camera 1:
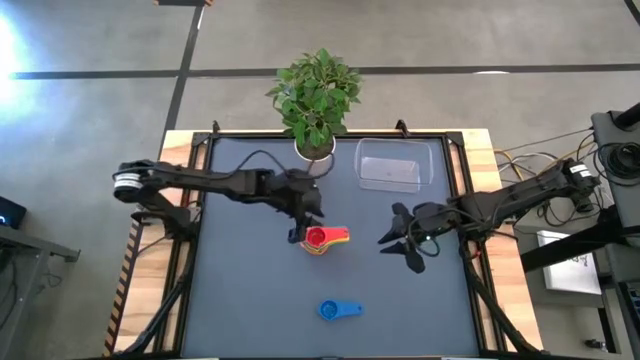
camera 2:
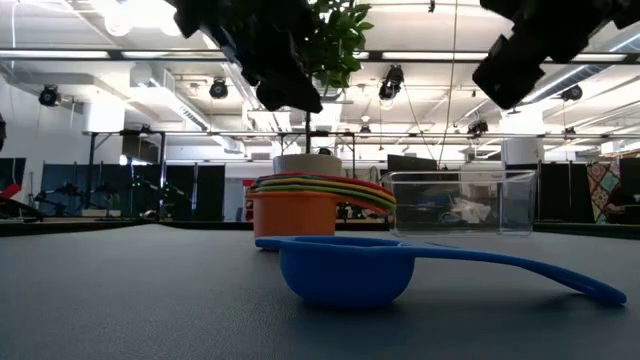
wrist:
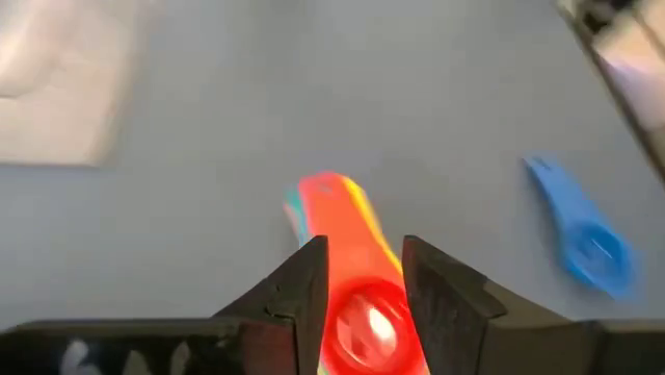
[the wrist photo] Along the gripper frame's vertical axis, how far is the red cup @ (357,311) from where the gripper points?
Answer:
On the wrist cam picture, the red cup @ (357,311) is away from where the fingers aim, vertically, by 2.7 inches down.
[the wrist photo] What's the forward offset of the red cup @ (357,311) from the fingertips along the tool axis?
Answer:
Along the tool axis, the red cup @ (357,311) sits beyond the tool tip by 2.1 inches.
